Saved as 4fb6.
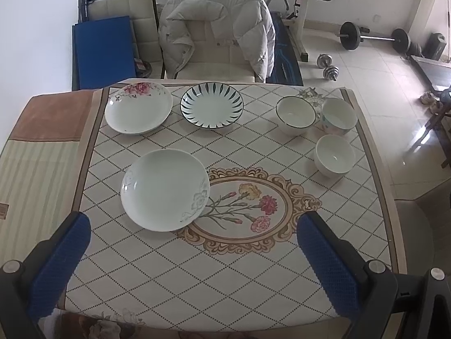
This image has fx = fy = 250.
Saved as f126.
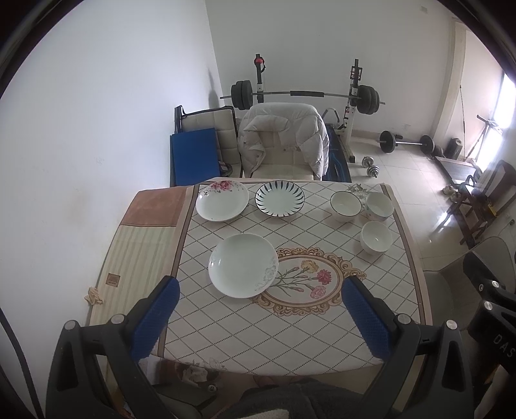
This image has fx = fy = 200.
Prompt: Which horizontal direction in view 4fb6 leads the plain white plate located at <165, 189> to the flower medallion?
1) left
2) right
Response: 2)

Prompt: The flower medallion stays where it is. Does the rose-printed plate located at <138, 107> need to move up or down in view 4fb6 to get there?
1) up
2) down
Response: 2)

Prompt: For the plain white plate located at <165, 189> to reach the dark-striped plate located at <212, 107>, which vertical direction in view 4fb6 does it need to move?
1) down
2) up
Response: 2)

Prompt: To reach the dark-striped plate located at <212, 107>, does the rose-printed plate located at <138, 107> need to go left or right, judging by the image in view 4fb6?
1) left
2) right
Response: 2)

